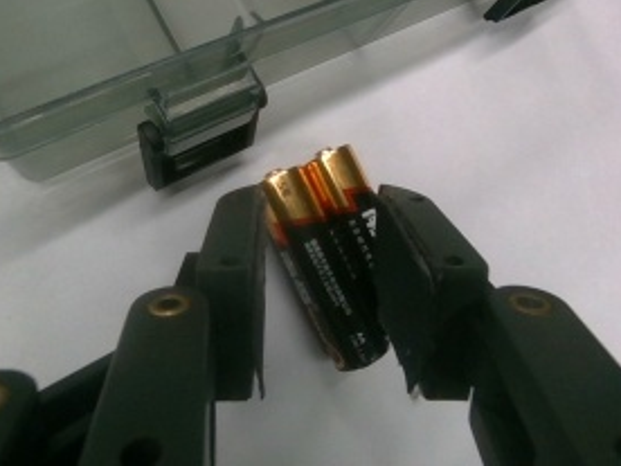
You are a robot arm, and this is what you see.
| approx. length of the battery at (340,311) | 4.6 cm. |
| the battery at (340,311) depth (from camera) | 10.5 cm. |
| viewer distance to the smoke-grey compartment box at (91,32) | 12.1 cm. |
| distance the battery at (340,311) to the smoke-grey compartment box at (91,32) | 9.0 cm. |
